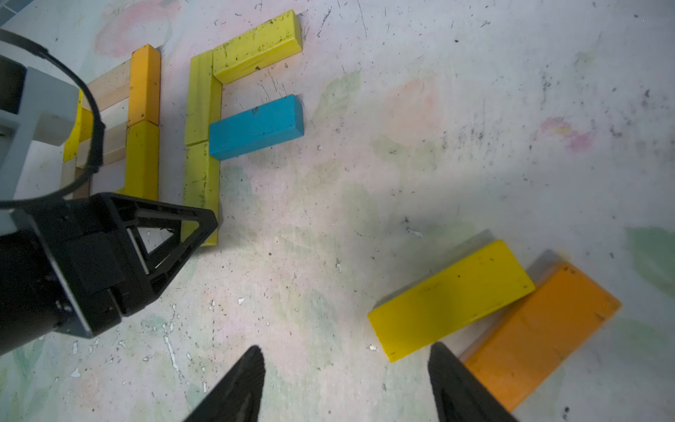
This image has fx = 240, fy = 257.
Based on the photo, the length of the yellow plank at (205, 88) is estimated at 91 mm.
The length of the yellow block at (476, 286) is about 89 mm.
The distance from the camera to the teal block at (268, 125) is 201 mm.
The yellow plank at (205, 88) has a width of 33 mm.
